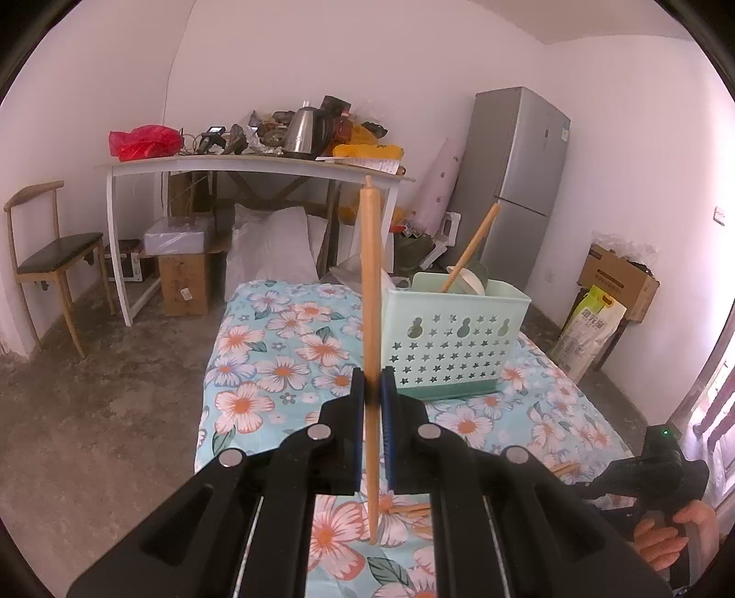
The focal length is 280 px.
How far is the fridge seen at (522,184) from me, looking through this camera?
approx. 160.0 cm
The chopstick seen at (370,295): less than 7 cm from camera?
nope
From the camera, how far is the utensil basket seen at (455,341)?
approx. 29.5 cm
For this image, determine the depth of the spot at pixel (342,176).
approx. 82.4 cm
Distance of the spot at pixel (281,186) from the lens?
approx. 164.7 cm
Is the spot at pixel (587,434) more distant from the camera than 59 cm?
nope
